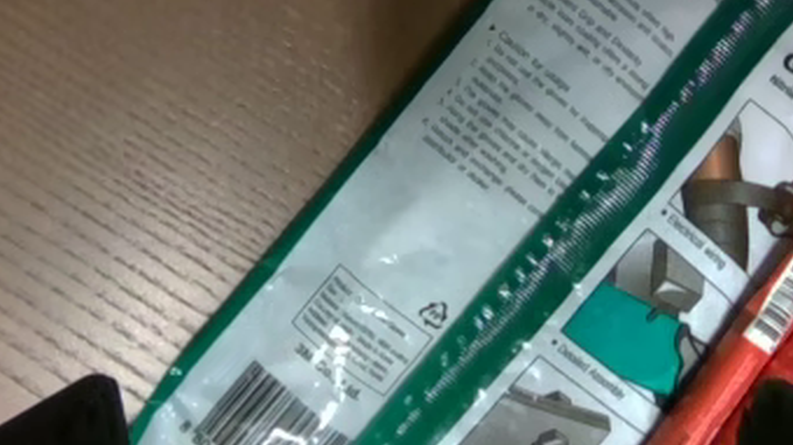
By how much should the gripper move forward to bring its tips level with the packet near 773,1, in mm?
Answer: 142 mm.
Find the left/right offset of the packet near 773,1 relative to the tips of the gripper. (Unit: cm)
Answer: 9.9 cm to the right.
